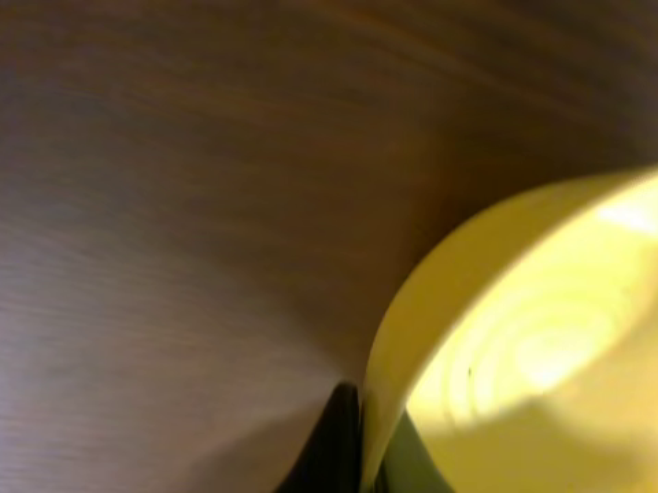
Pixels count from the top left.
From this vantage point, how far off is the surface at (x=285, y=466)? I need it in metres. 0.128 meters
Checking: how far is the surface at (x=575, y=263) from my camera right now? I need it in metres. 0.110 meters
Distance of the surface at (x=473, y=88) from the lens? I need it in metres. 0.098 meters
How far does the surface at (x=584, y=300) lie from the point of view of this shot? I need it in metres. 0.114 meters
Determine the distance from the surface at (x=261, y=281) to the surface at (x=285, y=466). I need it in metres. 0.058 meters
From where this photo was taken, how far away is the surface at (x=172, y=23)? I need it in metres. 0.090 meters
The surface at (x=261, y=281) — depth? I need it in metres. 0.109 meters
Give the depth of the surface at (x=595, y=432) relative to the camera. I need it in metres. 0.125 meters
